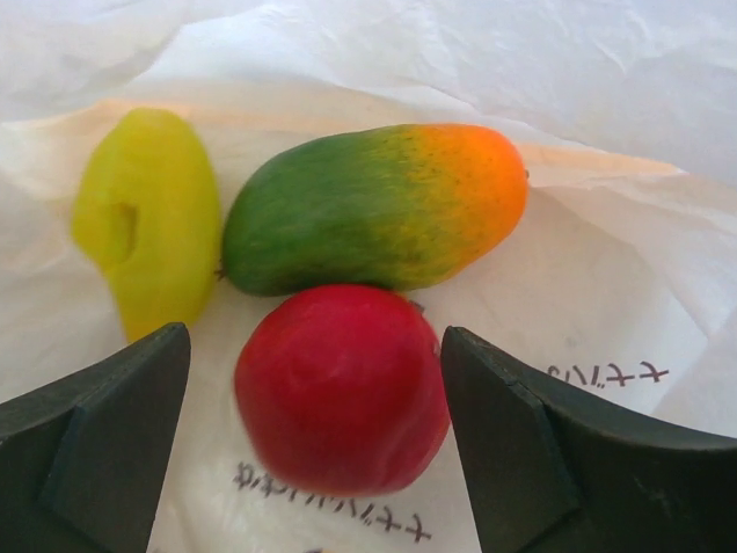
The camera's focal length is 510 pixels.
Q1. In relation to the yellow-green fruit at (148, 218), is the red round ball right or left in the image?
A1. right

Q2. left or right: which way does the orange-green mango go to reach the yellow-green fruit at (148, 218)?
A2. left

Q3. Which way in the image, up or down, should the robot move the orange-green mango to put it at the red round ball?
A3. down

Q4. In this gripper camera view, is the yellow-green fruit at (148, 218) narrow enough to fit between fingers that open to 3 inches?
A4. yep

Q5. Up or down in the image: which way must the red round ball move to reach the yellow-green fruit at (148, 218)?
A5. up

